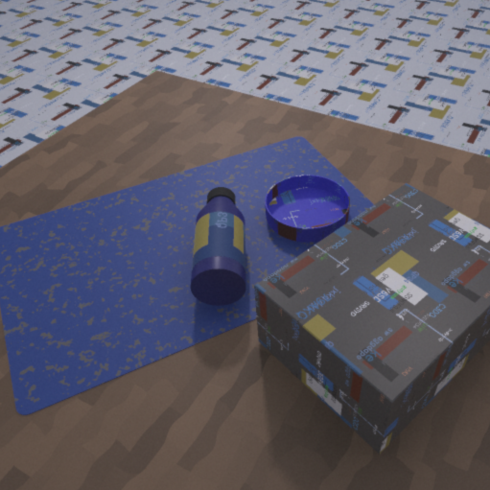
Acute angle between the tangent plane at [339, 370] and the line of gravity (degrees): 0
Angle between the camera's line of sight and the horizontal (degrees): 44
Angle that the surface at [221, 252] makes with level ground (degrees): 12
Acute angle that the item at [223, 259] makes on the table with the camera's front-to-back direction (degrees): 3
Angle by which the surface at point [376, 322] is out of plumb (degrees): 90
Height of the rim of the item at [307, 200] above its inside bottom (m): 0.017
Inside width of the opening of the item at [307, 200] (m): 0.088
